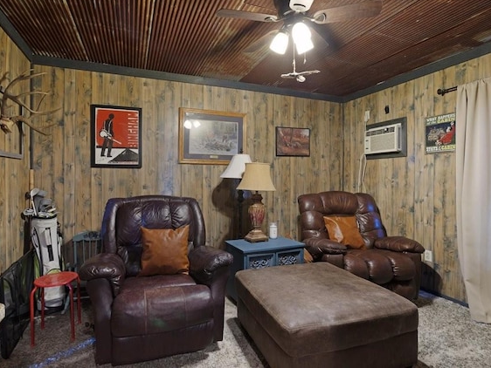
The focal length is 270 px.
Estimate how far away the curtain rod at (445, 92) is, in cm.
284.4
